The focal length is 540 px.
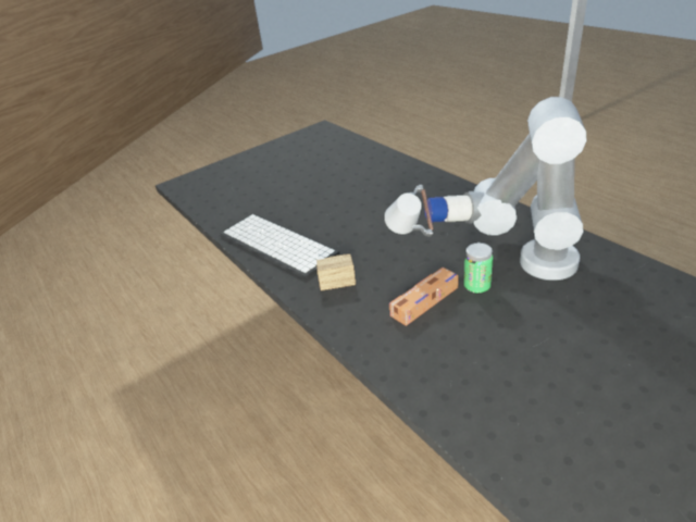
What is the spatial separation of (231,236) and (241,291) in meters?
0.972

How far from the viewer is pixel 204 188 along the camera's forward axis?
1.830 meters

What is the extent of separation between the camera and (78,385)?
2097 millimetres

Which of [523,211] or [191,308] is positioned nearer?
[523,211]

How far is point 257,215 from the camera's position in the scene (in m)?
1.620

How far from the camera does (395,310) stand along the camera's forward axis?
1201 millimetres

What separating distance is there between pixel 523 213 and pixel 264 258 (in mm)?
731

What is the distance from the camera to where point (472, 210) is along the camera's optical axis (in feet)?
4.286

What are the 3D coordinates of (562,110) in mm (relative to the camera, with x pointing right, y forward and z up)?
(428, 1079, 300)

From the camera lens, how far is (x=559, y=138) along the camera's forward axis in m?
1.077

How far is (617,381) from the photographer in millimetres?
1024

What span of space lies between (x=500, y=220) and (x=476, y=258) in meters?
0.162

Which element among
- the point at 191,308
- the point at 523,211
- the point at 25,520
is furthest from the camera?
the point at 191,308

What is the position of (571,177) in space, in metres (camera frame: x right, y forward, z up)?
(0.475, 1.152, 0.177)

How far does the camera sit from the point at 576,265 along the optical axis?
127.2cm

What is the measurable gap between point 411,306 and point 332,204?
1.878 feet

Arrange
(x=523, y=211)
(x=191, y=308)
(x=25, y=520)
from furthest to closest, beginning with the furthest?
(x=191, y=308) > (x=25, y=520) > (x=523, y=211)

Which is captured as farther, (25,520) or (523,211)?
(25,520)

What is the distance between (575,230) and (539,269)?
0.125 meters

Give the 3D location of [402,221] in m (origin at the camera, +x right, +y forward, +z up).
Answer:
(0.130, 1.278, 0.094)

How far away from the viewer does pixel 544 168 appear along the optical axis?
1147 mm

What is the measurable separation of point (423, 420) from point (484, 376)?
160 mm
